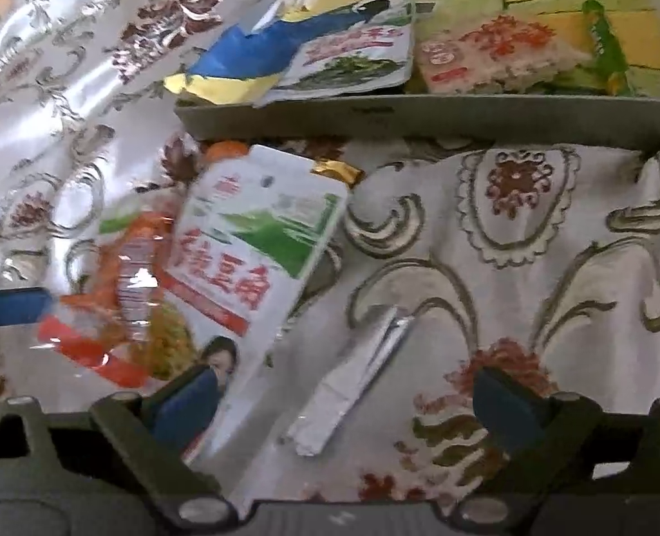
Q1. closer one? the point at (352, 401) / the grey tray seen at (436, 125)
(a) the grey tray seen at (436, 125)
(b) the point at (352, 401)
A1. b

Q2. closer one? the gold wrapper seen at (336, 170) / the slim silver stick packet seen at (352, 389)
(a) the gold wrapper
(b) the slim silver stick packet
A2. b

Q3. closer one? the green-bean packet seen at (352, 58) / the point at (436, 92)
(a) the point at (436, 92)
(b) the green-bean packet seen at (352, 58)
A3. a

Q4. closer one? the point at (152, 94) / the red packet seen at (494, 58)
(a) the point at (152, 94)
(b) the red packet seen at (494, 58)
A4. b

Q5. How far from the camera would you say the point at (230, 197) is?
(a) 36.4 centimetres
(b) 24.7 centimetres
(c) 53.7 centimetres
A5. b

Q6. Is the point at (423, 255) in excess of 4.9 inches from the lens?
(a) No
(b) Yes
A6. b

